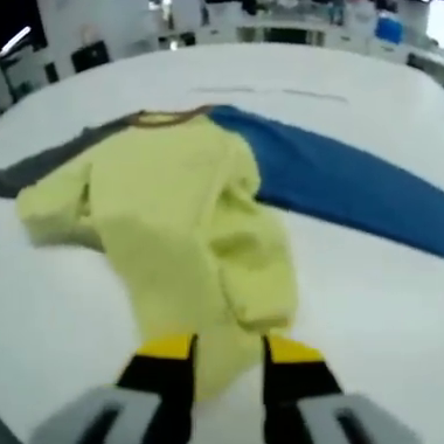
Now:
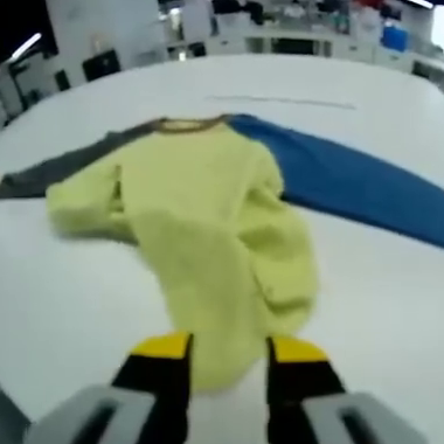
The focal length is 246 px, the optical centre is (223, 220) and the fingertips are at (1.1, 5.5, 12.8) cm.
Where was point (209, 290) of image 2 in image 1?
[176, 304]
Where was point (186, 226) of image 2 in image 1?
[154, 231]
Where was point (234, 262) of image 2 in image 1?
[203, 273]
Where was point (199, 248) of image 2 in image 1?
[166, 256]
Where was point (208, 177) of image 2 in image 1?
[181, 175]
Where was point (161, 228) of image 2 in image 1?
[129, 234]
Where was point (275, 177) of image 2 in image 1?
[251, 174]
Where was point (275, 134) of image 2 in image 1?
[257, 127]
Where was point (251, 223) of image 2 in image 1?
[223, 228]
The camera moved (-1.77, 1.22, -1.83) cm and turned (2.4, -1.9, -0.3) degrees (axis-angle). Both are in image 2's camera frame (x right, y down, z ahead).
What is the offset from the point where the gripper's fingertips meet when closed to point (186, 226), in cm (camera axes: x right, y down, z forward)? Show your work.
Match in image 1: (154, 231)
Lens distortion: small
Without the rotation = (154, 231) rotated by (-2.4, 1.9, 0.3) degrees = (162, 241)
Disparity in x = 162 − 186 = -24 px
Pixels from centre = 162 − 223 = -61 px
Depth = (focal length × move right − pixels from centre × move ahead) ÷ disparity = (246 × (-1.77) − (-61) × (-1.83)) ÷ (-24) = (-435.42 − 111.63) ÷ (-24) = -547.05 ÷ (-24) = 22.8 cm
Right of the camera = (x − centre x) × depth ÷ focal length = (186 − 223) × 22.8 ÷ 246 = -3.4 cm
Down from the camera = (y − centre y) × depth ÷ focal length = (226 − 220) × 22.8 ÷ 246 = 0.6 cm
From the fingertips = (right, down, depth) − fingertips = (-3.4, 0.6, 22.8) − (1.1, 5.5, 12.8) = (-4.5, -4.9, 10.0) cm
Between the fingers? no
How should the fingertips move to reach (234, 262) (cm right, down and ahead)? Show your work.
Match in image 1: (203, 273)
Lens distortion: small
Without the rotation = (203, 273) rotated by (-2.4, 1.9, 0.3) degrees = (211, 284)
Disparity in x = 211 − 234 = -23 px
Pixels from centre = 211 − 223 = -12 px
Depth = (focal length × move right − pixels from centre × move ahead) ÷ disparity = (246 × (-1.77) − (-12) × (-1.83)) ÷ (-23) = (-435.42 − 21.96) ÷ (-23) = -457.38 ÷ (-23) = 19.9 cm
Right of the camera = (x − centre x) × depth ÷ focal length = (234 − 223) × 19.9 ÷ 246 = 0.9 cm
Down from the camera = (y − centre y) × depth ÷ focal length = (262 − 220) × 19.9 ÷ 246 = 3.4 cm
From the fingertips = (right, down, depth) − fingertips = (0.9, 3.4, 19.9) − (1.1, 5.5, 12.8) = (-0.2, -2.1, 7.1) cm
Between the fingers? no
